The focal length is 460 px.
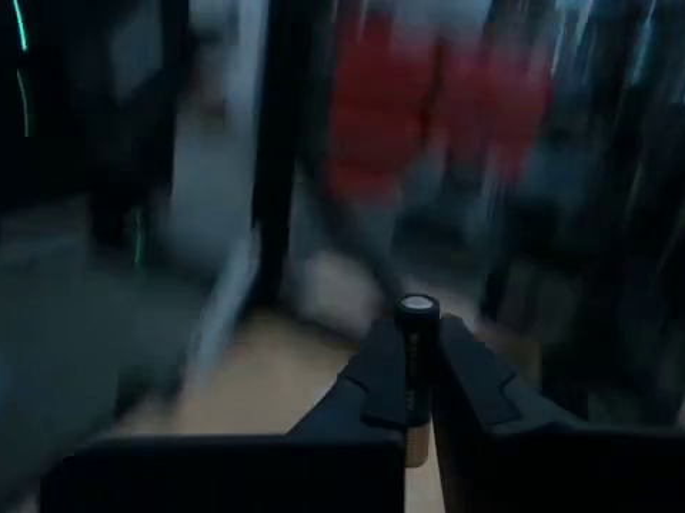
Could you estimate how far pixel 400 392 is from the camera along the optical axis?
0.224 feet

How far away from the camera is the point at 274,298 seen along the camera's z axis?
58.4 cm

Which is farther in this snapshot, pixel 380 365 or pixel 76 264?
pixel 76 264

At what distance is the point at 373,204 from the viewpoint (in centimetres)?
82.7

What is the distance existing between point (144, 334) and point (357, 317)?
240 mm

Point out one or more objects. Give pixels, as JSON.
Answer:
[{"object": "dark battery", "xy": [415, 369]}]

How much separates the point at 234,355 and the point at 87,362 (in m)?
0.14

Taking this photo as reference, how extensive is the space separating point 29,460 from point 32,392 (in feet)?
0.25

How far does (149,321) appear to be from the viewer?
20.73 inches

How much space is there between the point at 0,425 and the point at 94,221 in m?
0.34

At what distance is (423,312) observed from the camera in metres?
0.09

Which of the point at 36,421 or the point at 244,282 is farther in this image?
the point at 244,282

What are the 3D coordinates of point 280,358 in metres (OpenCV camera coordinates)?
(-0.067, 0.111, 0.506)

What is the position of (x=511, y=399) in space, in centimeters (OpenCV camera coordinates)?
(2.4, 2.1, 6.6)

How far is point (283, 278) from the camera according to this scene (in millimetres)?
605

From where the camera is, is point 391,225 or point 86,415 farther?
point 391,225

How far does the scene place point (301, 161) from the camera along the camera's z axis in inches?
19.22

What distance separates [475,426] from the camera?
6.2 centimetres
